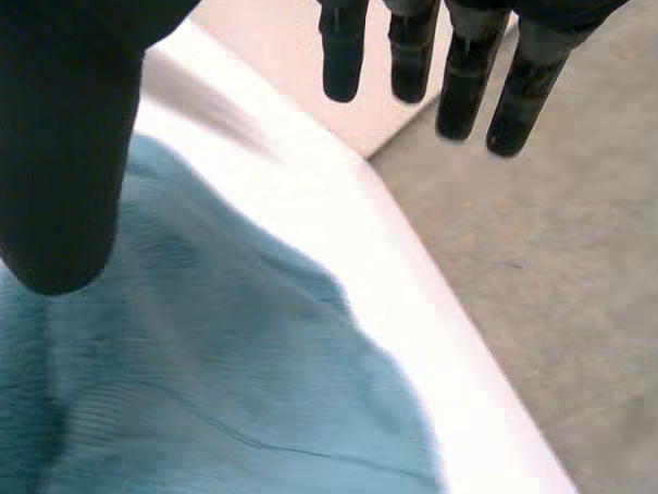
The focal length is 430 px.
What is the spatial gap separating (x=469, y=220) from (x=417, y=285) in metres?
0.201

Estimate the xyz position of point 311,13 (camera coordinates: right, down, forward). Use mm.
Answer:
(-25, -336, 614)

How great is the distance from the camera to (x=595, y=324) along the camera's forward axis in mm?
551

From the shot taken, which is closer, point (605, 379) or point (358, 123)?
point (605, 379)

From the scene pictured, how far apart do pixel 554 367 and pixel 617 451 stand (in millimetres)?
111

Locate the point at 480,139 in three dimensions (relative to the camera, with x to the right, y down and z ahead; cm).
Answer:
(26.2, -18.6, 74.2)

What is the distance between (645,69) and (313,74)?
48.2 centimetres

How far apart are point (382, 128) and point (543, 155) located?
0.961 feet

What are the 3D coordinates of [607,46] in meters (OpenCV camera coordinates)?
(0.425, -0.306, 0.650)

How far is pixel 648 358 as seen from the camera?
507mm

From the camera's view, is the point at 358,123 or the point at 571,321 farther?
the point at 358,123

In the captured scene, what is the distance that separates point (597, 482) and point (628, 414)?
0.088 metres

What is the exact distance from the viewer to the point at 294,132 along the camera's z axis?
0.592 metres

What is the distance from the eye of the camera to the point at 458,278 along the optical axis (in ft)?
2.258

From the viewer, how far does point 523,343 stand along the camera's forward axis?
0.598 m

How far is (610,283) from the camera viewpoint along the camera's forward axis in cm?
55.5

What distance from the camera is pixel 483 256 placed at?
2.211ft

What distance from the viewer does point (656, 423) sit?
1.592ft

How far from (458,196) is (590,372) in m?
0.332

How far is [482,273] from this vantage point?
0.666m

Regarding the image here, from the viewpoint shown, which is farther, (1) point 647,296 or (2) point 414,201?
(2) point 414,201
